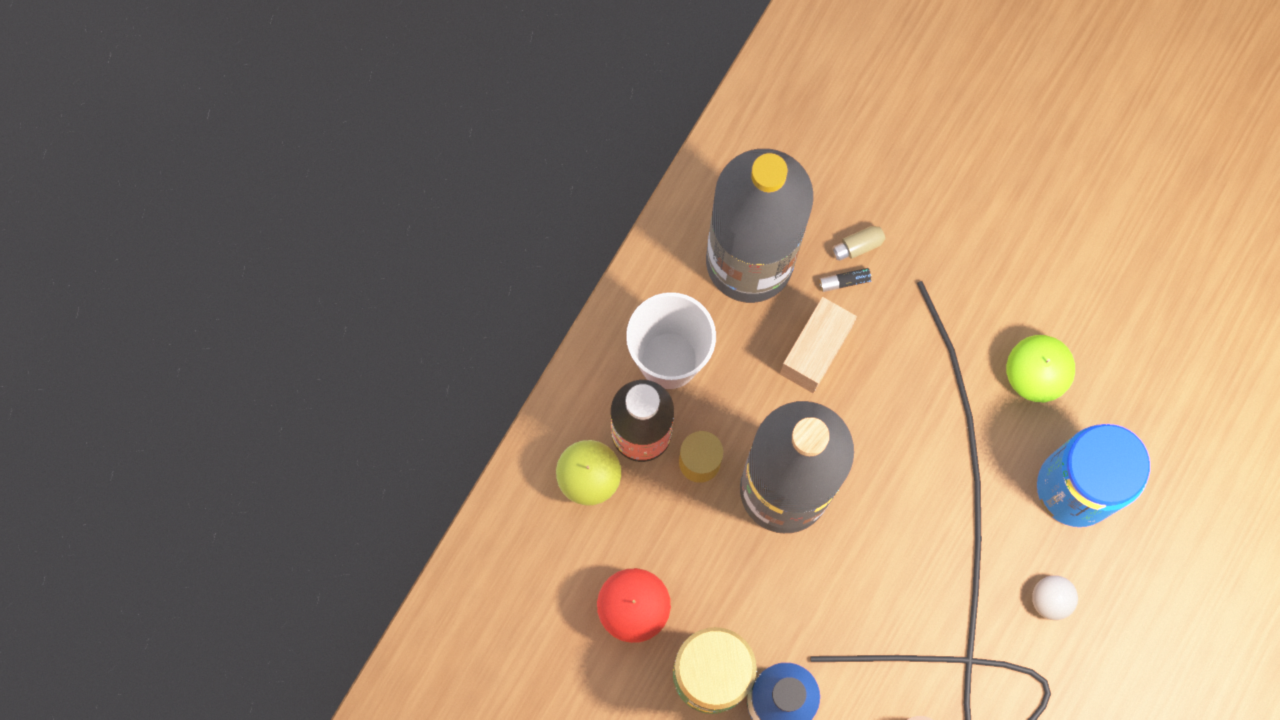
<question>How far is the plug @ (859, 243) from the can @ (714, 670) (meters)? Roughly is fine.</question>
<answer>0.5 m</answer>
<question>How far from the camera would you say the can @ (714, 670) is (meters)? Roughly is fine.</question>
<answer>2.0 m</answer>
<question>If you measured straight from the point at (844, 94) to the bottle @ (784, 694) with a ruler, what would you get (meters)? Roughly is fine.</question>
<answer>0.6 m</answer>
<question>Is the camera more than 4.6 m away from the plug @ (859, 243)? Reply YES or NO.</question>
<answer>NO</answer>
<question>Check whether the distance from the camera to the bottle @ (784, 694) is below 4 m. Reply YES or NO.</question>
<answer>YES</answer>
